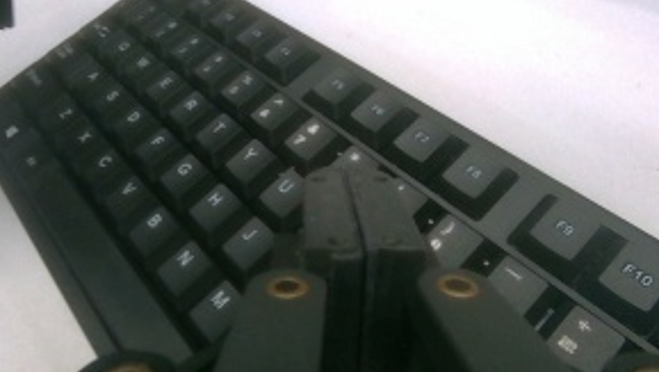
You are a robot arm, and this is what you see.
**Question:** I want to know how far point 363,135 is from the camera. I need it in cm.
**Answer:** 16.3 centimeters.

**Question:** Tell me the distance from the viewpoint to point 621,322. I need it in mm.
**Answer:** 122 millimeters.

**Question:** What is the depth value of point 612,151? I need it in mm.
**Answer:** 168 millimeters.

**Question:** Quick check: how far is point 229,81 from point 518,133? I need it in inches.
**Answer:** 4.3 inches.

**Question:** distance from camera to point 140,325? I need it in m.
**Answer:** 0.142 meters.

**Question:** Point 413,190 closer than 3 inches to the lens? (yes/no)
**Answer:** No.

